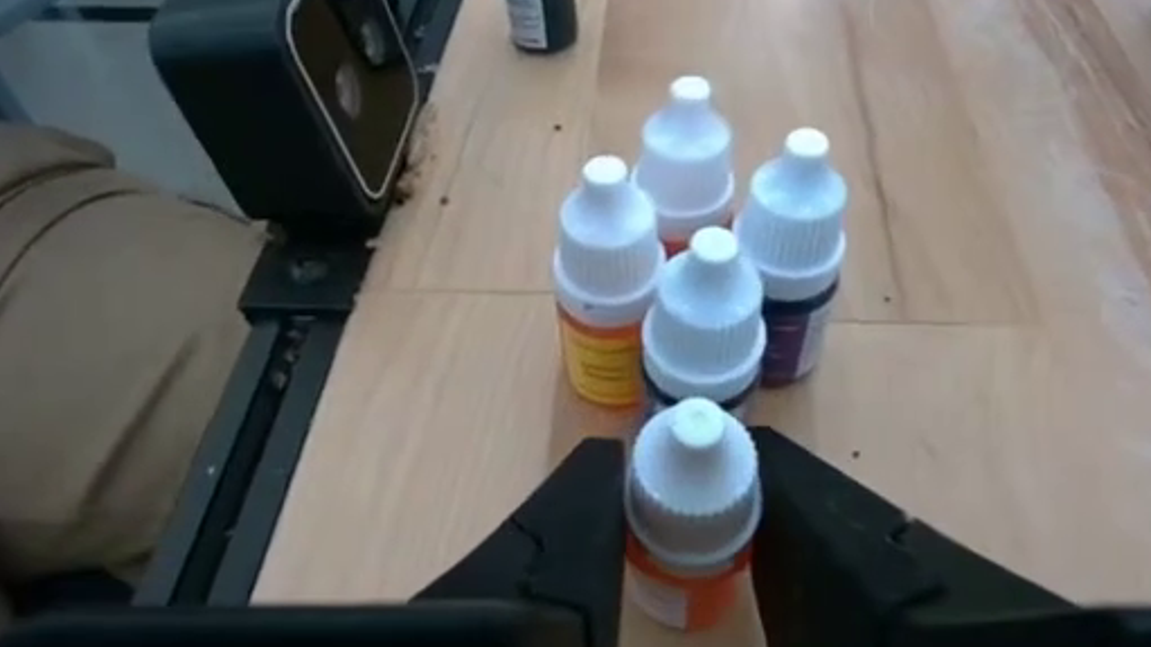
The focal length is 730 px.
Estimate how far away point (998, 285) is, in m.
0.15
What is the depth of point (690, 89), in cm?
11.1
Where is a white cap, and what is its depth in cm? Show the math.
Position in the image: (690, 494)
Edge pixels: (682, 402), (700, 566)
Apparent span = sqrt((700 - 682)^2 + (566 - 402)^2) = 165 px
Physical span: about 2.0 cm
Depth = focal length * physical span / apparent span = 730 * 2.0 / 165 = 8.8 cm
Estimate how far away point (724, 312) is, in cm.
9.6
